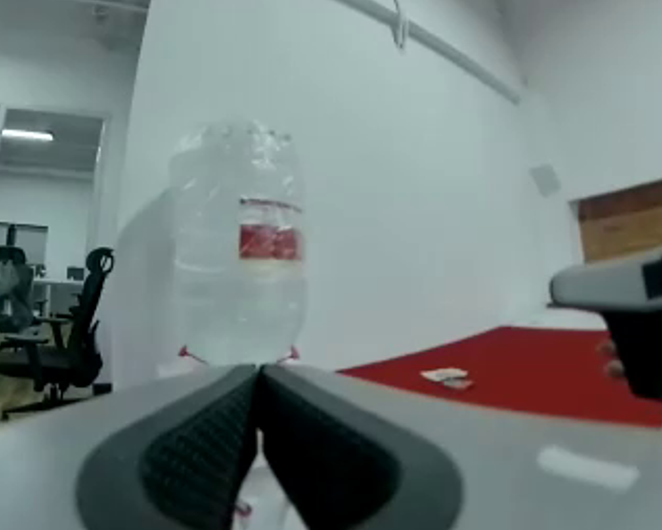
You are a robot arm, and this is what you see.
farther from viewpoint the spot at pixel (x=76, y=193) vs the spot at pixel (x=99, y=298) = The spot at pixel (x=76, y=193)
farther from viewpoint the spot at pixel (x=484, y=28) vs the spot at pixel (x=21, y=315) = The spot at pixel (x=21, y=315)
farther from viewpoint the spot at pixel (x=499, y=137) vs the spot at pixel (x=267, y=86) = The spot at pixel (x=499, y=137)
